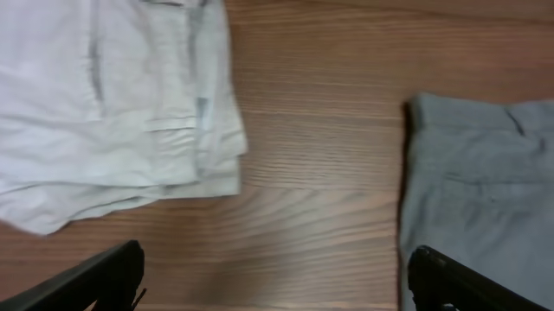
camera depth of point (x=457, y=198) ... 0.334 metres
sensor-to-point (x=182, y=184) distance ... 0.291 metres
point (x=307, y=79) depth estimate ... 0.354 metres
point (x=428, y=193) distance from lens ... 0.332 metres
